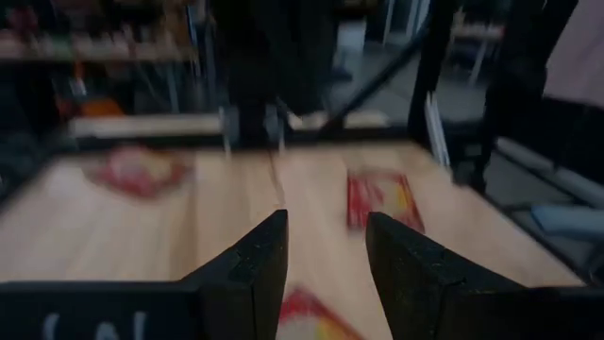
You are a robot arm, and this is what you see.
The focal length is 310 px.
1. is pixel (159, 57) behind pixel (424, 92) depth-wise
yes
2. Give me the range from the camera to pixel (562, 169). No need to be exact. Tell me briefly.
It's roughly 2.2 m from the lens.
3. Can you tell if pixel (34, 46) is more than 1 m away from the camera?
yes
